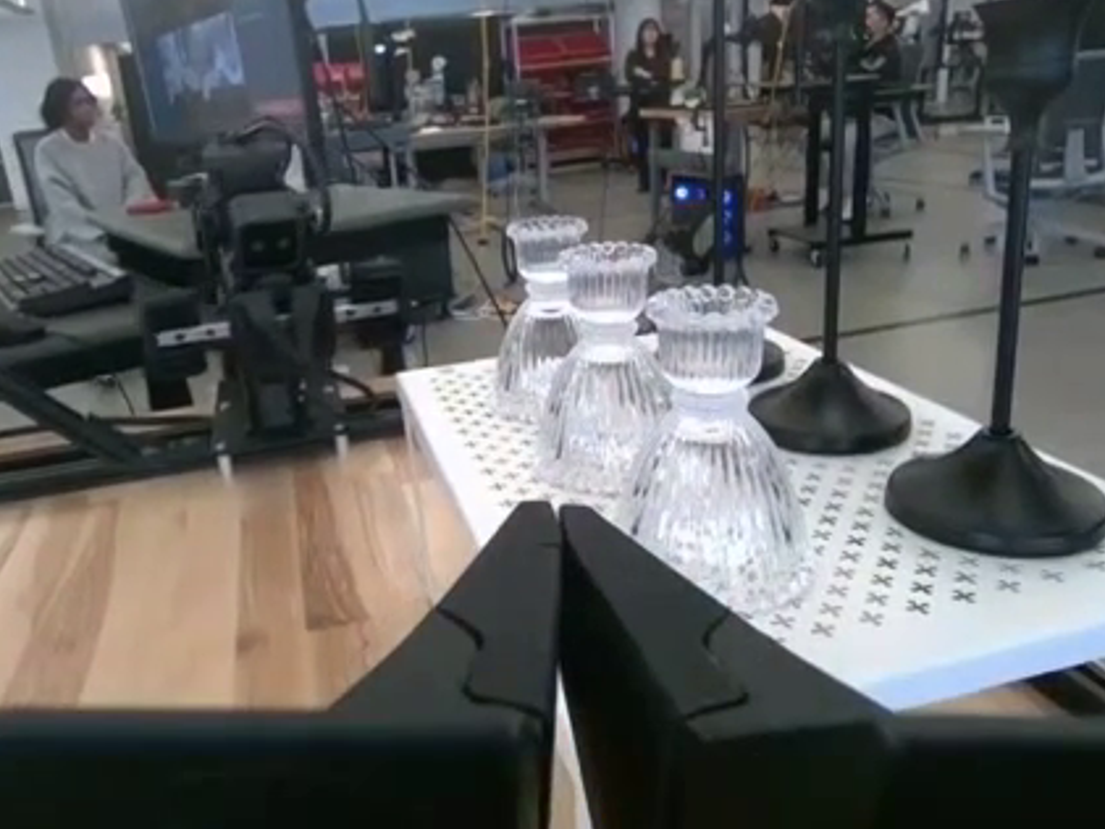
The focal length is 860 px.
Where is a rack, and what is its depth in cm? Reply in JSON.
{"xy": [560, 45], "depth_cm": 473.2}
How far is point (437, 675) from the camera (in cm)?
6.4
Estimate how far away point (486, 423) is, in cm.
42.0
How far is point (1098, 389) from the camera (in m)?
2.749
